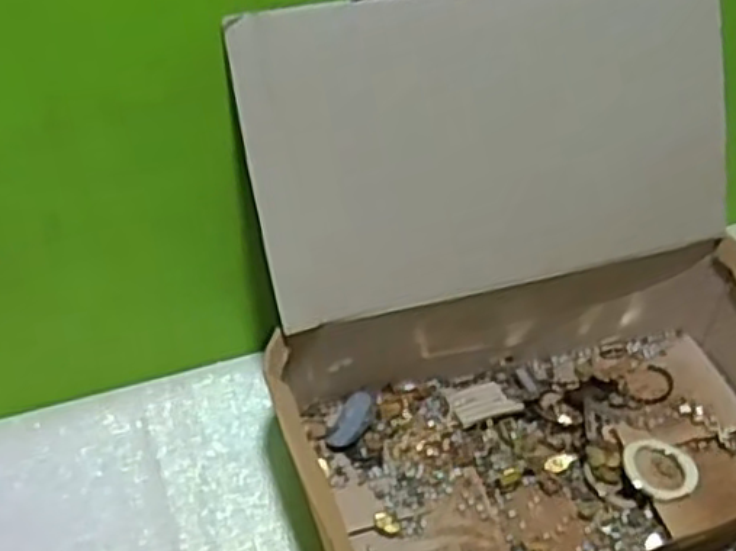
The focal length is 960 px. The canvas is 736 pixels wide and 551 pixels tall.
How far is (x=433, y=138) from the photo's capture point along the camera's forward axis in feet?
1.973

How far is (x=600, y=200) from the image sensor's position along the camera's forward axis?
0.636 metres

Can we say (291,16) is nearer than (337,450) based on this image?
Yes

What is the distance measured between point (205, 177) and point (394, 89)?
5.31 inches

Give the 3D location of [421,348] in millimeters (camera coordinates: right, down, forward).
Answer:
(38, 51, 660)

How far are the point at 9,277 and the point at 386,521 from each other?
283mm

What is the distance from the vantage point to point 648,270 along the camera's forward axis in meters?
0.661

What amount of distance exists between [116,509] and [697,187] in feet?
1.446

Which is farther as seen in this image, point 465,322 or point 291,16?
point 465,322

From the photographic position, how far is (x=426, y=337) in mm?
651

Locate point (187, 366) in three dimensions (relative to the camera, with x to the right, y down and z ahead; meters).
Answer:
(-0.131, 0.067, 0.716)

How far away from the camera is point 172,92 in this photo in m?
0.583

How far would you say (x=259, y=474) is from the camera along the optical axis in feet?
2.147

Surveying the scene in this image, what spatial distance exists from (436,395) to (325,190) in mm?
181

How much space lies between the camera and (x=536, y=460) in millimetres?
639

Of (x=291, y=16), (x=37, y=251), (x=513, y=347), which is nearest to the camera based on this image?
(x=291, y=16)

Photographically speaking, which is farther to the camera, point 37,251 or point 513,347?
point 513,347

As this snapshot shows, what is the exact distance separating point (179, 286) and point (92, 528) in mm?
168

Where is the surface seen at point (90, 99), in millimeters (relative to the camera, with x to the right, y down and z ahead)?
(-156, -100, 567)

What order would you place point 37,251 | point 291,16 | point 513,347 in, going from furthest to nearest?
point 513,347, point 37,251, point 291,16

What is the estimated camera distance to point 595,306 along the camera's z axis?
26.81 inches

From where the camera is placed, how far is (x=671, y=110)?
61.6 centimetres

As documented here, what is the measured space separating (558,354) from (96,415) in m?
0.336
